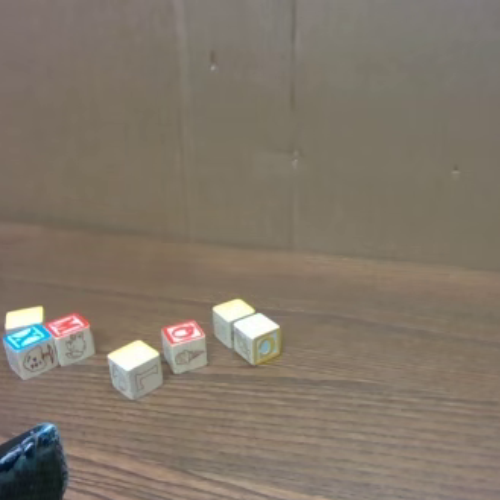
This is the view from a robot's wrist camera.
The along-axis distance from the fingertips to the pale block near 132,359 works out to 24.9 cm.
The lateral shift required before the jaws line up with the pale block near 132,359 is 13.2 cm to the left.
